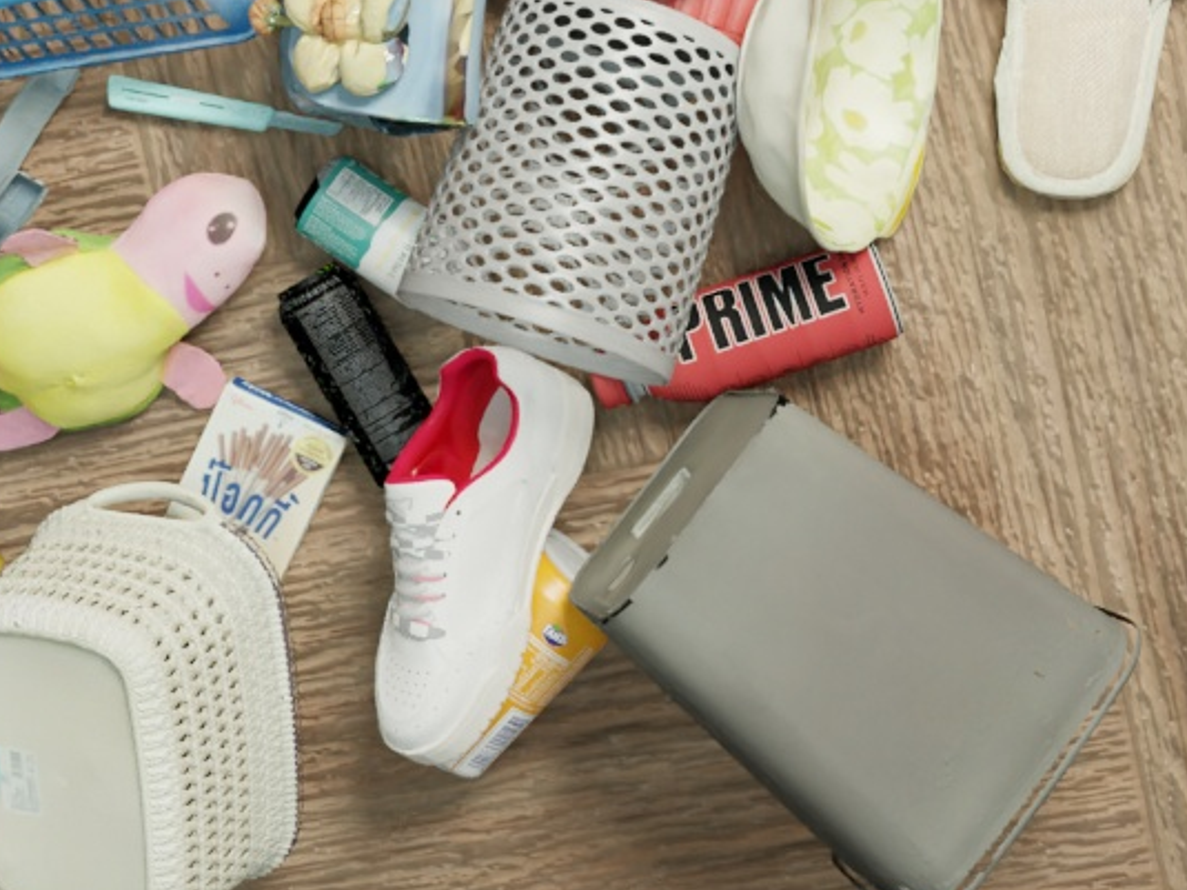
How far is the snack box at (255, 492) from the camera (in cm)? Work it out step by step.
Opposite edges: (344, 435), (276, 579)
Actual span parallel to the image plane: about 9.7 cm
Span in pixels = sqrt((344 - 276)^2 + (579 - 435)^2) = 159 px
Focal length: about 2040 px
Distance = focal length * actual span / span in pixels = 2040 * 9.7 / 159 = 124.5 cm
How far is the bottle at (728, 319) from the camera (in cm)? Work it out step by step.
Opposite edges: (591, 384), (888, 285)
Actual span parallel to the image plane: about 18.1 cm
Span in pixels = sqrt((888 - 591)^2 + (384 - 285)^2) = 313 px
Distance = focal length * actual span / span in pixels = 2040 * 18.1 / 313 = 118.0 cm
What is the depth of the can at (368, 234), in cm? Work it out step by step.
Opposite edges: (311, 185), (413, 255)
Actual span parallel to the image plane: about 7.3 cm
Span in pixels = sqrt((413 - 311)^2 + (255 - 185)^2) = 124 px
Distance = focal length * actual span / span in pixels = 2040 * 7.3 / 124 = 120.1 cm
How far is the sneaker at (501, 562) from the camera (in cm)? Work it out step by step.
Opposite edges: (491, 346), (473, 778)
Actual span parallel to the image plane: about 24.3 cm
Span in pixels = sqrt((491 - 473)^2 + (778 - 346)^2) = 432 px
Distance = focal length * actual span / span in pixels = 2040 * 24.3 / 432 = 114.8 cm
